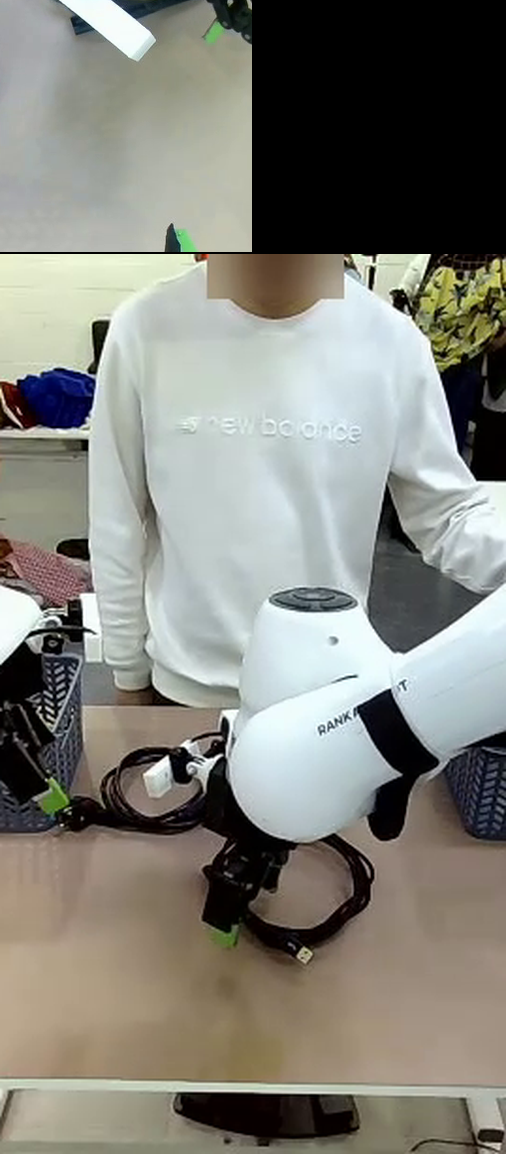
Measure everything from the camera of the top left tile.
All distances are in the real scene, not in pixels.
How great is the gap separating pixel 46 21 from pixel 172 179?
179 millimetres

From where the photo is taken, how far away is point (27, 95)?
1.000 feet

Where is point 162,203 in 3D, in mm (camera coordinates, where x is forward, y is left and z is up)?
(308, -32, -67)

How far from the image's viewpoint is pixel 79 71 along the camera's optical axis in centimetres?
30.9

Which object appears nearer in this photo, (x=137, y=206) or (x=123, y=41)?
(x=123, y=41)

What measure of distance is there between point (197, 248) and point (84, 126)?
0.149 meters

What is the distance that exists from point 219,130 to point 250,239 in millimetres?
105

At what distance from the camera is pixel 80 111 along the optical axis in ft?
1.008

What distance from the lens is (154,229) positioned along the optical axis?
1.004ft

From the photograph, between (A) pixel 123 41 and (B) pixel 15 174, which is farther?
(B) pixel 15 174

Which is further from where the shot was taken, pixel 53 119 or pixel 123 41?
pixel 53 119

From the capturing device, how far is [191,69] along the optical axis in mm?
315

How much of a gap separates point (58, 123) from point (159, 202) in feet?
0.365

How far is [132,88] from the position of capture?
31.1 cm

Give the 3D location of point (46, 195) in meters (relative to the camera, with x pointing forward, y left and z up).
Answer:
(0.302, 0.068, -0.059)

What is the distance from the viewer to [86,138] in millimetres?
306

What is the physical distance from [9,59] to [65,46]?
52 mm

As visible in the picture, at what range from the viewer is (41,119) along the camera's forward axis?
0.305 m

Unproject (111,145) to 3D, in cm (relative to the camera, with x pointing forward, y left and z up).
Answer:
(30.7, 1.2, -1.6)

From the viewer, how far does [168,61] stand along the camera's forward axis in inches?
12.37

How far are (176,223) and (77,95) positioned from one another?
141 millimetres
